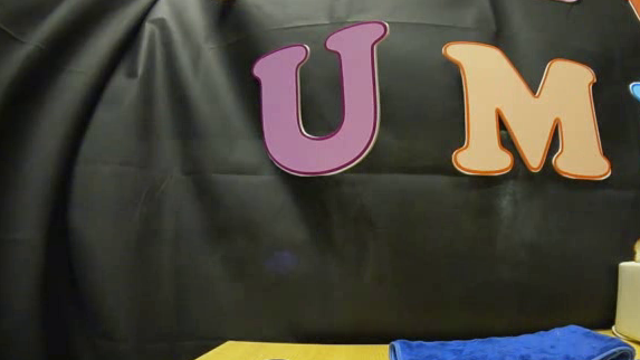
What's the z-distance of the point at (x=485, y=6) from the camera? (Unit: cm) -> It's 70.6 centimeters away.
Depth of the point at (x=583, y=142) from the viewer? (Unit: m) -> It's roughly 0.570 meters from the lens.
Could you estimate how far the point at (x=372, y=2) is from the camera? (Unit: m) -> Around 0.758 meters.
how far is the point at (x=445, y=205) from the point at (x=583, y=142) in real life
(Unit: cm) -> roughly 33.1 centimeters
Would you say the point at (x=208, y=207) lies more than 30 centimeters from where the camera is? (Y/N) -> Y
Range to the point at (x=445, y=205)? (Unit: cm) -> Roughly 60.3 centimeters.
